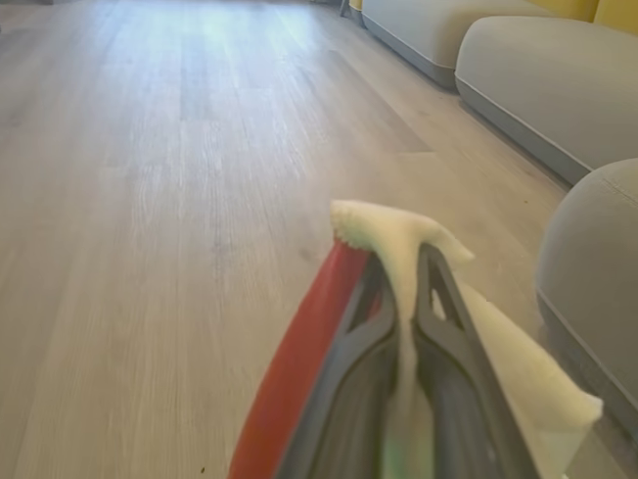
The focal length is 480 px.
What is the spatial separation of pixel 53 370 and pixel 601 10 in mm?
2096

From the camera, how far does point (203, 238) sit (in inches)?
42.39

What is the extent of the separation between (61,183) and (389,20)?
1.803 metres

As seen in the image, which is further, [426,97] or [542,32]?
[426,97]

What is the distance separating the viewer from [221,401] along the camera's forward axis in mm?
745

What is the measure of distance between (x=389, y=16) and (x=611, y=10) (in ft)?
3.657

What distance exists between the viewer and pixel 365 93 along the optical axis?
190.0 cm

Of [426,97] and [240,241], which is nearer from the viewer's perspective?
[240,241]

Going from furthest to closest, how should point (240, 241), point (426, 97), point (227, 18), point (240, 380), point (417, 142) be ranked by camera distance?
point (227, 18)
point (426, 97)
point (417, 142)
point (240, 241)
point (240, 380)

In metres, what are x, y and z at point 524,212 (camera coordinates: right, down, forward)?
(0.530, -0.069, 1.171)

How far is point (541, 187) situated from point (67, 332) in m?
1.148

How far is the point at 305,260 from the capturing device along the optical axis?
100.9 cm

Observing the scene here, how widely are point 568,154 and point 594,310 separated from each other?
74.3 cm

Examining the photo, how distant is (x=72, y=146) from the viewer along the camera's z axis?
4.653 ft

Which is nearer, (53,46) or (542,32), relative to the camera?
(542,32)

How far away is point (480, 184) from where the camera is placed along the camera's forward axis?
1.286 meters

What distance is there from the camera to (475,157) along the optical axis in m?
1.439

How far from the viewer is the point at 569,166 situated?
3.971 ft

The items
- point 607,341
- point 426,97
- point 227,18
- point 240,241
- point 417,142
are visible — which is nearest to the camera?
point 607,341

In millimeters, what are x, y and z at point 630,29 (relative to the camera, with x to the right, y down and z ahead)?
(1173, -801, 1569)

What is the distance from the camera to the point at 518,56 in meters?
1.395

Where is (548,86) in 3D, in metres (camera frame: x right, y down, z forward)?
(0.656, -0.444, 1.263)

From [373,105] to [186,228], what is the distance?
38.02 inches
